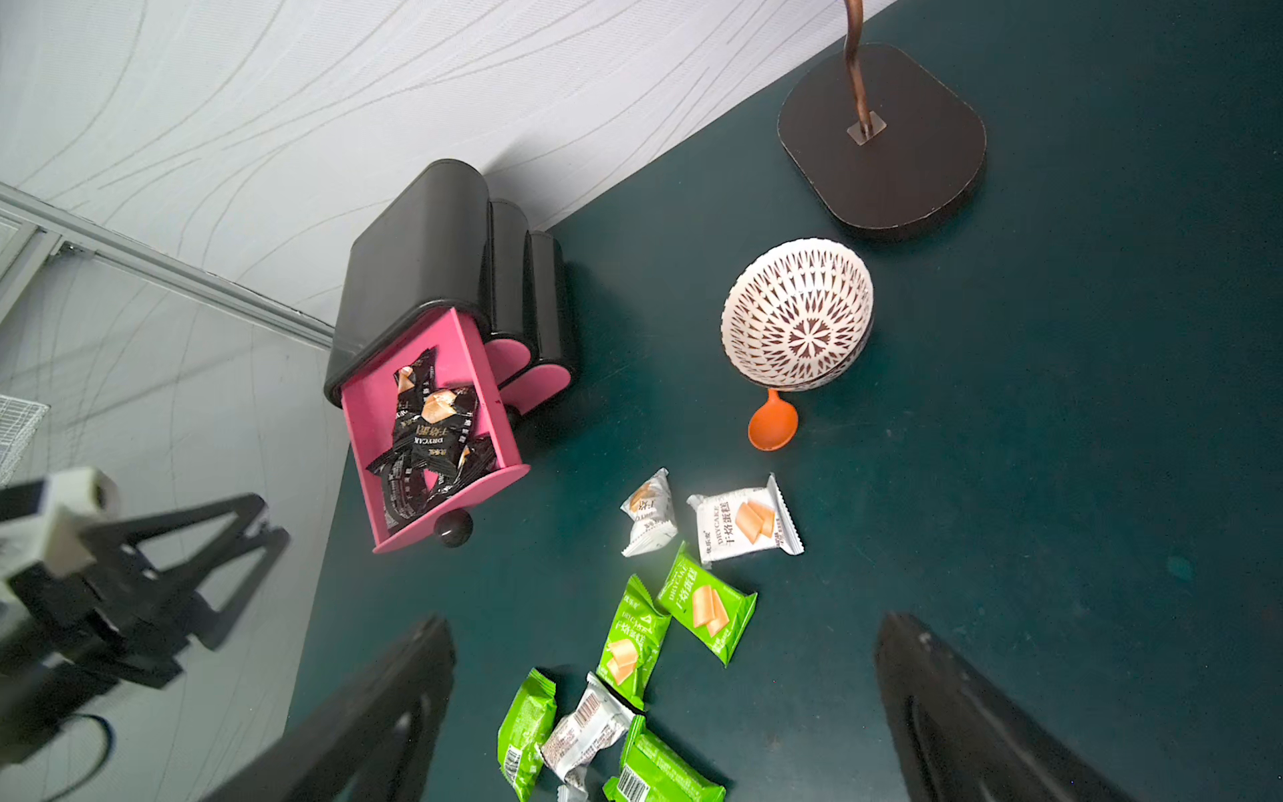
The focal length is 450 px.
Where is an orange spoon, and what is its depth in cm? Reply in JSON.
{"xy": [772, 423], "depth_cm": 36.9}
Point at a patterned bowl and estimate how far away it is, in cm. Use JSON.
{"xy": [799, 313], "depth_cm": 37.6}
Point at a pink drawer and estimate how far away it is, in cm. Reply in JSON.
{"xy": [478, 368], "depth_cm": 40.4}
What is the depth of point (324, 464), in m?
0.754
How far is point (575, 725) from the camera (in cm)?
35.5
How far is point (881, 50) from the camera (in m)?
0.432
